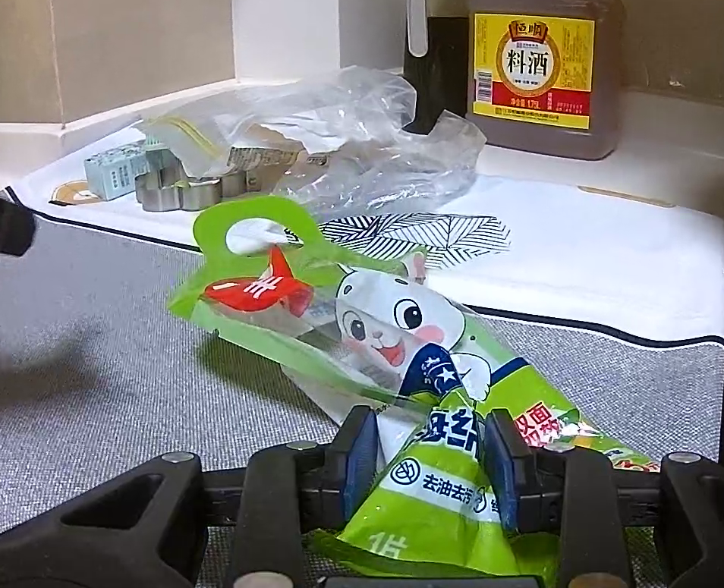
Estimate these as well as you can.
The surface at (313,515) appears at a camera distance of 9 centimeters.
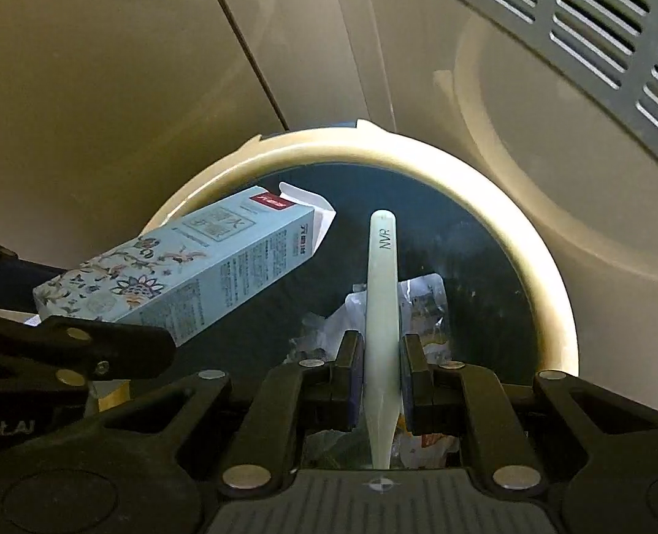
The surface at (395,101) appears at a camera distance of 31 centimeters.
